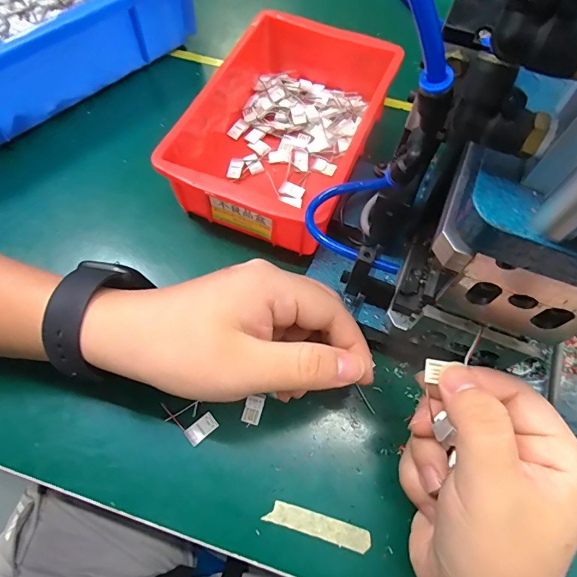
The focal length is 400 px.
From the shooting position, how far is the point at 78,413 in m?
0.263

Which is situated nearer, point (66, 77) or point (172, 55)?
point (66, 77)

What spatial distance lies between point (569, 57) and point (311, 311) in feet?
0.445

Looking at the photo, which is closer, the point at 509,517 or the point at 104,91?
the point at 509,517

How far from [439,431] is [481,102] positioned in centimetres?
15.1

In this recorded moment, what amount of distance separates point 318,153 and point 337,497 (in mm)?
269

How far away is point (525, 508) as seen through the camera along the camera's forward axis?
158 millimetres

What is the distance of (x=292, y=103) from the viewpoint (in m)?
0.368

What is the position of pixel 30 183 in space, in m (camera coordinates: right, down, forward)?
(-0.223, -0.091, 0.343)

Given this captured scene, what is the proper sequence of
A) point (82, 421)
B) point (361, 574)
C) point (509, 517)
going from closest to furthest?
point (509, 517), point (361, 574), point (82, 421)

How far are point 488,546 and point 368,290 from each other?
14.7cm

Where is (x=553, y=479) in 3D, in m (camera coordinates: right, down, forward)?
(0.114, 0.082, 0.170)

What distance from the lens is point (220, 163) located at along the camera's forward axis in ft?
1.151

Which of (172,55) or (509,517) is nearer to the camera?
(509,517)

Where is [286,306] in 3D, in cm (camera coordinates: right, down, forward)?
(-0.1, 0.9, 19.4)

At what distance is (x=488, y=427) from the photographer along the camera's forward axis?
164mm

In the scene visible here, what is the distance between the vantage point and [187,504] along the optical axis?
24.3cm

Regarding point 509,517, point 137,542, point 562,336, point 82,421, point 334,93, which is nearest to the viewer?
point 509,517

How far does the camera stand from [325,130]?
357 mm

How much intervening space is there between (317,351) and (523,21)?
141 millimetres

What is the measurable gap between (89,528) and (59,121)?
1.330 ft

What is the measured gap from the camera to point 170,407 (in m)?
0.263

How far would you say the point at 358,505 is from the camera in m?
0.245
